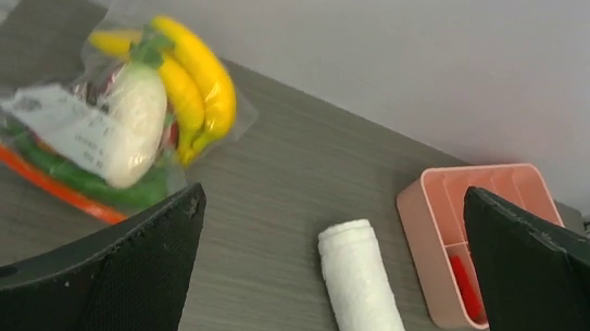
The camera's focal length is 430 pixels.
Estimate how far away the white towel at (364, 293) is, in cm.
55.2
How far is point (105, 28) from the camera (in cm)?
59.0
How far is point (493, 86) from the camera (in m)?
0.667
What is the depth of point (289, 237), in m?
0.584
